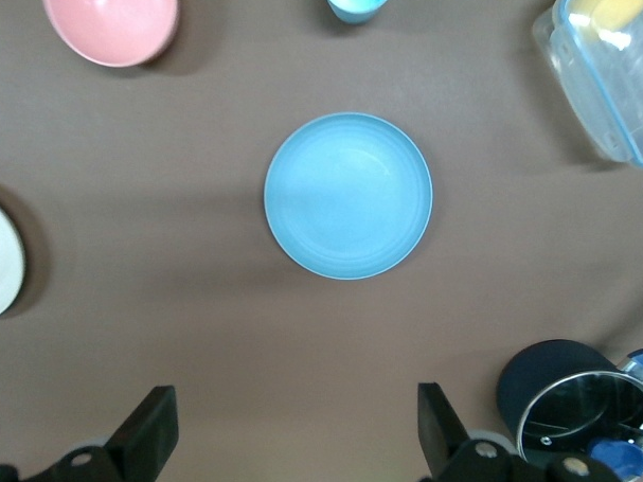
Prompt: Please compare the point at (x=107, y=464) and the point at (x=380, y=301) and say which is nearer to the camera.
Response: the point at (x=107, y=464)

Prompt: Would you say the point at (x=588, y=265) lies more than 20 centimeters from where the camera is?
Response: yes

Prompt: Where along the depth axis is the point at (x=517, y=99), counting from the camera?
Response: approx. 47.0 centimeters

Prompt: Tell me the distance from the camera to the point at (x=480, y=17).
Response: approx. 44.9 centimeters

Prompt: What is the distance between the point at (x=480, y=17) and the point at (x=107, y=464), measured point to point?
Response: approx. 51.6 centimeters

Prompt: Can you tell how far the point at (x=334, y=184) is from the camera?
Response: approx. 50.2 centimeters

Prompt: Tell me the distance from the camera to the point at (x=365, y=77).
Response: approx. 47.2 centimeters

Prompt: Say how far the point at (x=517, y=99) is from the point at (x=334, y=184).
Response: approx. 23.5 centimeters

